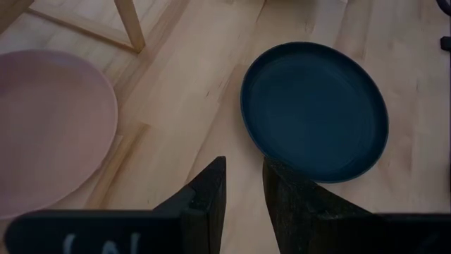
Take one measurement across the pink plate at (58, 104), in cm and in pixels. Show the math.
Real size: about 18.0 cm
Opposite edges: (58, 51), (58, 200)
Size in pixels = 200 - 51 = 149 px
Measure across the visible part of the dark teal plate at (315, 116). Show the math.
Real size: about 19.8 cm
Opposite edges: (246, 74), (384, 146)
Size in pixels = sqrt((384 - 246)^2 + (146 - 74)^2) = 156 px
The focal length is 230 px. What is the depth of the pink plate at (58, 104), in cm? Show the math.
Depth = focal length * real size / size in pixels = 230 * 18.0 / 149 = 27.8 cm
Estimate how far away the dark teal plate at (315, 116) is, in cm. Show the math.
Depth = focal length * real size / size in pixels = 230 * 19.8 / 156 = 29.2 cm
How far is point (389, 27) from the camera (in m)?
0.403
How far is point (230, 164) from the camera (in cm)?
28.5
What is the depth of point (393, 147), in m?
0.321
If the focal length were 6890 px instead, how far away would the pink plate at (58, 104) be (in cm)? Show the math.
Depth = focal length * real size / size in pixels = 6890 * 18.0 / 149 = 832.3 cm
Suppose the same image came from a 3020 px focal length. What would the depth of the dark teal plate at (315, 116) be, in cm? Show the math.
Depth = focal length * real size / size in pixels = 3020 * 19.8 / 156 = 383.3 cm
